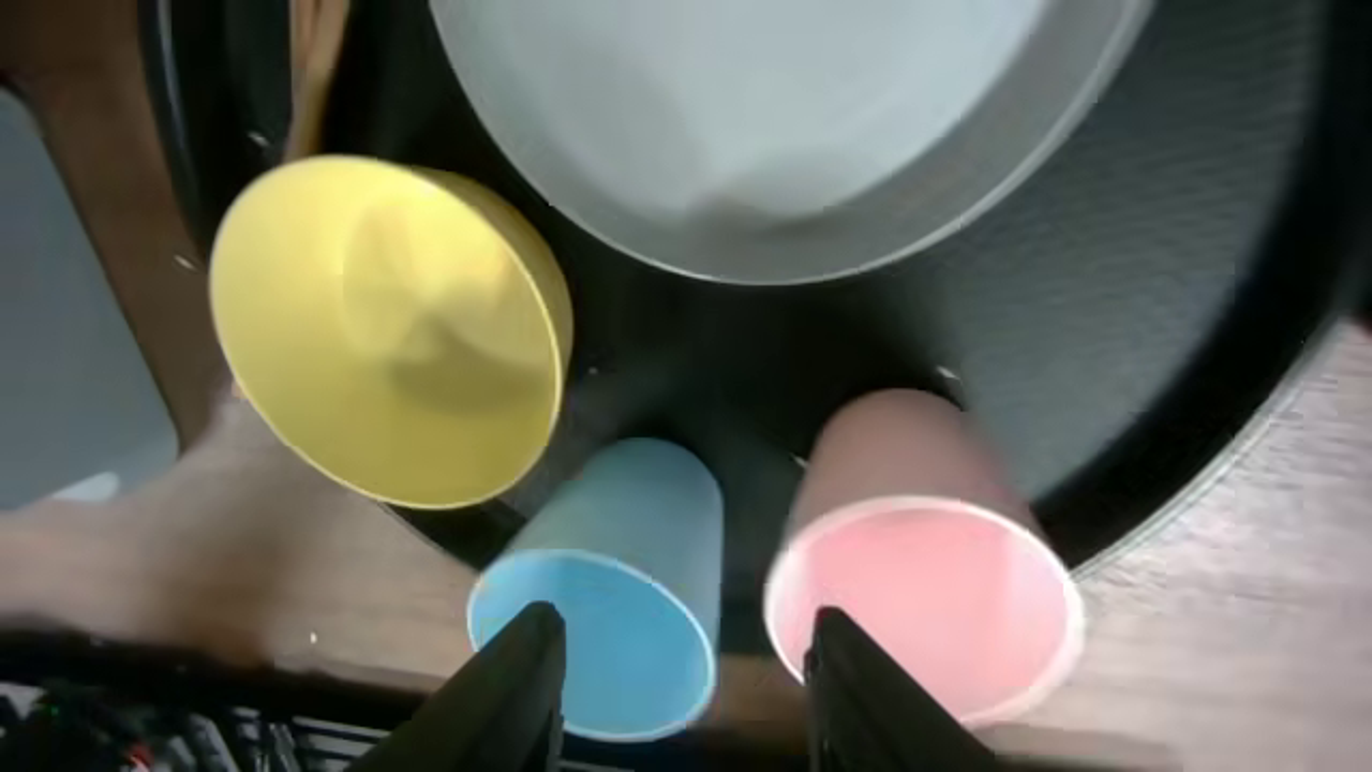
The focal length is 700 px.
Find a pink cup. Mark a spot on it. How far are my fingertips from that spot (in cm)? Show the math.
Where the fingertips would meet: pixel (678, 640), depth ~ 9.5 cm
Pink cup: pixel (922, 485), depth ~ 16.7 cm
Ahead = object depth - fingertip depth = 16.7 - 9.5 = 7.2 cm
Right of the fingertips ~ 5.9 cm
Down from the fingertips ~ -1.0 cm
Distance = sqrt(ahead**2 + right**2 + down**2) = sqrt(7.2**2 + 5.9**2 + (-1.0)**2) = 9.4 cm
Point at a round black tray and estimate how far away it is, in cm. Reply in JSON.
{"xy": [1111, 318], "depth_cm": 21.4}
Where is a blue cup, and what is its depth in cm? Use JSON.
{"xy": [616, 556], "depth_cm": 19.2}
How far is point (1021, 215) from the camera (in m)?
0.206
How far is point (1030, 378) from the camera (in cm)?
22.7
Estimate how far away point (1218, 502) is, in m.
0.238
